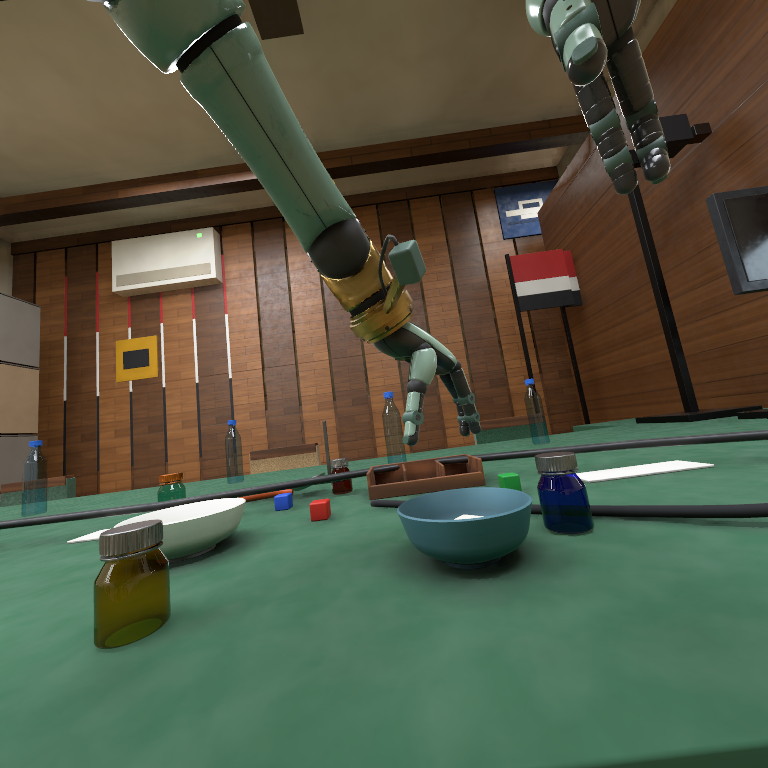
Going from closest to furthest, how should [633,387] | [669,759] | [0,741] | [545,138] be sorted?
[669,759] → [0,741] → [633,387] → [545,138]

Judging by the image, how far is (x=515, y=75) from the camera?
270.8 cm

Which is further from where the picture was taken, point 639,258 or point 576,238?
point 576,238

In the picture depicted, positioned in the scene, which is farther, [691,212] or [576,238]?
[576,238]

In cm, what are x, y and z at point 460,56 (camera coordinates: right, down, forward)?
(58.4, -250.1, 251.3)

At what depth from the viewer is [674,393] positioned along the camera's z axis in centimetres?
212.7

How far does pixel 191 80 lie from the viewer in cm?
19.5

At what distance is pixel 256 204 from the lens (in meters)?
3.76

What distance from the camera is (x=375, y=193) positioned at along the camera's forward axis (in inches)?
149.38

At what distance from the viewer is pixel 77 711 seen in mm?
173

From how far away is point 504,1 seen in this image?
7.267 ft

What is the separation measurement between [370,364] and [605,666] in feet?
11.19

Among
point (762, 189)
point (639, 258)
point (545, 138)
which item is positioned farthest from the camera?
point (545, 138)

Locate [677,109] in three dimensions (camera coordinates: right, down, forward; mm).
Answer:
(1658, -1551, 1859)

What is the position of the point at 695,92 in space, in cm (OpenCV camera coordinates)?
(165.7, -155.0, 175.0)

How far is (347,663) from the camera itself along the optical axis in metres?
0.18

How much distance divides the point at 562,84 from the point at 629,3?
12.631ft

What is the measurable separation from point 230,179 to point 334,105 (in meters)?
1.14

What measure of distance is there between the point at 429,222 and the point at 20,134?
362.7 cm

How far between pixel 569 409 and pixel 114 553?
381.5 centimetres

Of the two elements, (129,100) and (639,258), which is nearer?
(639,258)

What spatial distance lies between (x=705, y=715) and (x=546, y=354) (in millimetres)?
3757

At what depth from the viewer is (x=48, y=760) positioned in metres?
0.14
